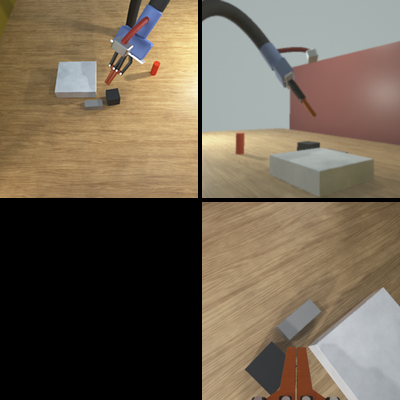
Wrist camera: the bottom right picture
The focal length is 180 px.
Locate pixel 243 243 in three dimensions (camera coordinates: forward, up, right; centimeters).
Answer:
(29.5, 9.5, -9.6)

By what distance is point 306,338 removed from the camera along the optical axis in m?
0.270

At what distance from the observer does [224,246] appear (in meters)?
0.287

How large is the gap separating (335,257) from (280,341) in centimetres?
18.2

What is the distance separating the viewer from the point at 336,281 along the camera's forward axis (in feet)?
1.027

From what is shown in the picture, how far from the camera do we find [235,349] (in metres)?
0.244

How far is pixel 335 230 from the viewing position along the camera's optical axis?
0.347 metres

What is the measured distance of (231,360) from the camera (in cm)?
23.9

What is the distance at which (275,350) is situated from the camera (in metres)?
0.214

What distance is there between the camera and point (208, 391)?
22.3cm

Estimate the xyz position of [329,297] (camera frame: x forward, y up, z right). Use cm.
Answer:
(30.0, 0.6, 4.7)

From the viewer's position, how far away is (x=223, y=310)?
0.256m

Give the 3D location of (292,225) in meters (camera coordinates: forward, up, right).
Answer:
(0.329, 0.140, -0.015)
